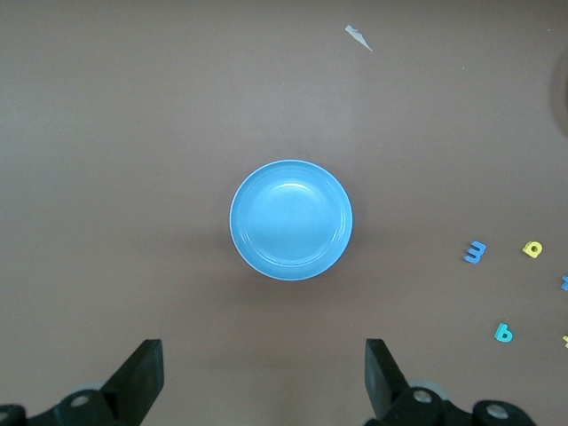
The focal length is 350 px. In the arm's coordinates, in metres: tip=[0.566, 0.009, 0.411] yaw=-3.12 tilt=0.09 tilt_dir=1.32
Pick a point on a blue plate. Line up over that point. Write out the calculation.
Blue plate: at (290, 216)
Going straight down, the gripper lands at: (286, 209)
Offset right in the picture ≈ 0.006 m
Offset up in the picture ≈ -0.012 m
Picture right, in the arm's axes = (cos(yaw), sin(yaw)) = (cos(-3.12), sin(-3.12)) = (-1.000, -0.022)
Picture up, in the arm's axes = (-sin(yaw), cos(yaw)) = (0.022, -1.000)
Move = offset right · picture right + offset up · picture up = 0.006 · (-1.000, -0.022) + (-0.012) · (0.022, -1.000) = (-0.006, 0.012) m
Goal = tip + move = (0.566, 0.009) + (-0.006, 0.012) = (0.560, 0.021) m
Distance to move = √((-0.006)² + 0.012²) = 0.013 m
Lined up to begin with (within 0.02 m)? 0.013 < 0.02, so yes
